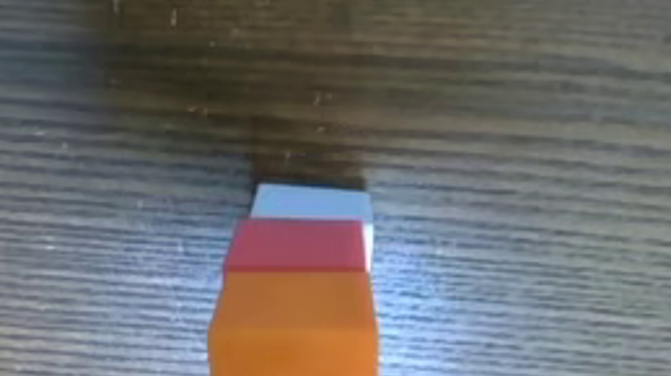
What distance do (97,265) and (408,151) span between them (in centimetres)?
8.0

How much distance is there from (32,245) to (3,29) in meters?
0.05

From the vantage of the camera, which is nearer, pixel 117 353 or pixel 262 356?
pixel 262 356

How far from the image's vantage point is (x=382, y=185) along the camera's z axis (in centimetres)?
20.1

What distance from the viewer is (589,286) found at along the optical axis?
208 millimetres

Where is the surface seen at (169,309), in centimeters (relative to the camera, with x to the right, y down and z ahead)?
(-4.1, 3.0, 20.7)

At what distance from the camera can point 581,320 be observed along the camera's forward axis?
209mm

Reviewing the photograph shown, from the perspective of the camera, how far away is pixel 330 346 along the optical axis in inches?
5.00

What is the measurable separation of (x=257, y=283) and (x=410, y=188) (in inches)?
2.71

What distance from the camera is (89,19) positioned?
0.626 ft

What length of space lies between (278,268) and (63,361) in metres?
0.09

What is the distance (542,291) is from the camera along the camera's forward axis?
0.681 feet

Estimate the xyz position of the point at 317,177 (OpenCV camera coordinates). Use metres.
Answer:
(-0.005, -0.002, 0.200)

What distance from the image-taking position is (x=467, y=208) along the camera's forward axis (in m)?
0.20

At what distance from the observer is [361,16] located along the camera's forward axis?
0.19 m

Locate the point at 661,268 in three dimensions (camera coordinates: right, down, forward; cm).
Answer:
(7.8, 2.0, 20.7)

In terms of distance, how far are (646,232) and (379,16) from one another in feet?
0.26

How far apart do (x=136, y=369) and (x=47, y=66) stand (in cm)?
7.7

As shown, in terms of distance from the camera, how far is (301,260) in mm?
150

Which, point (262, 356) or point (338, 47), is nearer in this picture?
point (262, 356)

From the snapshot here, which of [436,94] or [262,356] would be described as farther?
[436,94]
